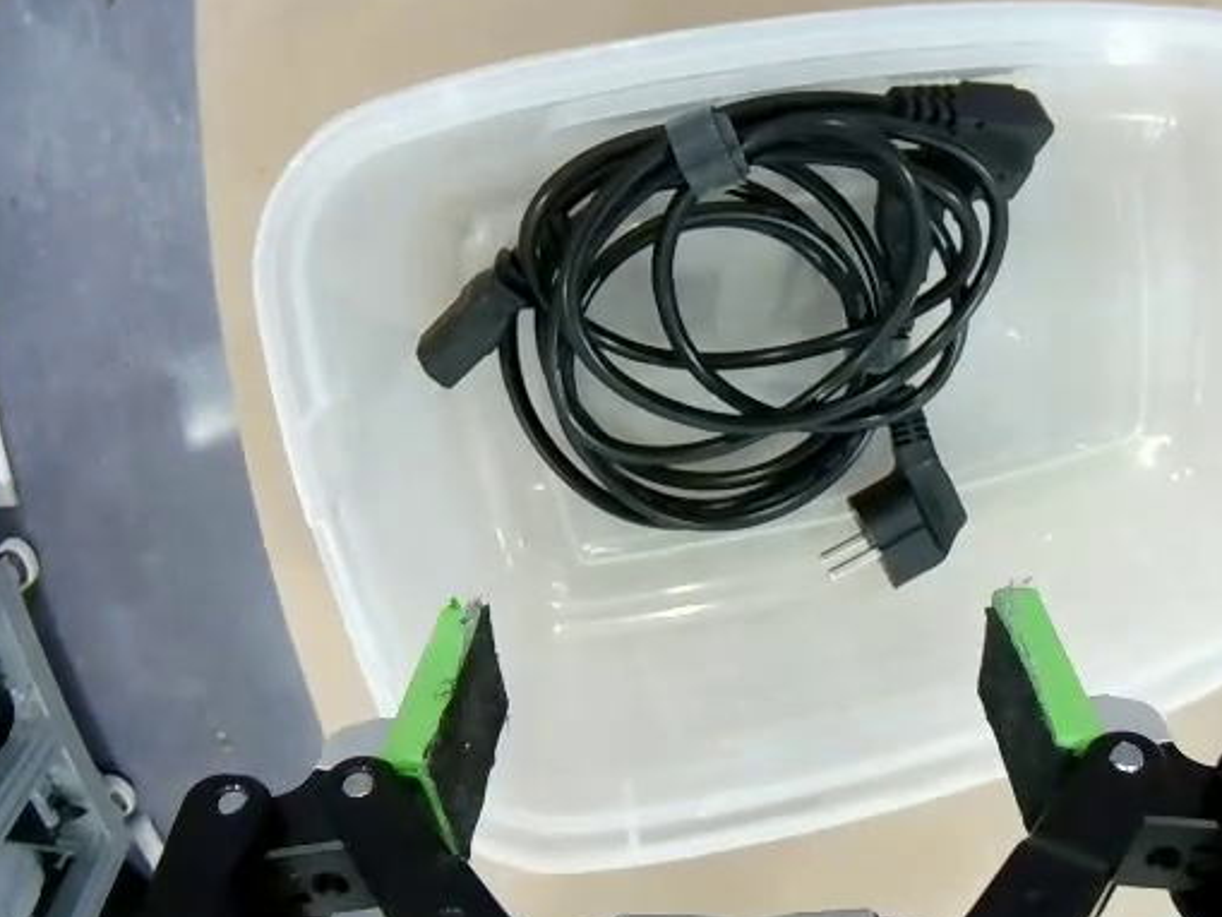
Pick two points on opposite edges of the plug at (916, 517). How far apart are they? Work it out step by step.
Actual size: about 3.5 cm
Opposite edges: (866, 489), (953, 539)
Size in the image = sqrt((953 - 866)^2 + (539 - 489)^2) = 100 px
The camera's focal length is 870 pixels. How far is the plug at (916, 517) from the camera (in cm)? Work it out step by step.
Distance from the camera = focal length * actual size / size in the image = 870 * 3.5 / 100 = 30.4 cm
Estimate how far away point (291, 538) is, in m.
0.30
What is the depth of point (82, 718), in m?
1.19
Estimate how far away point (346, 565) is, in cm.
18.8
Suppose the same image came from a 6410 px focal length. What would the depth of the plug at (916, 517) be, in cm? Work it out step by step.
Distance from the camera = focal length * actual size / size in the image = 6410 * 3.5 / 100 = 224.3 cm
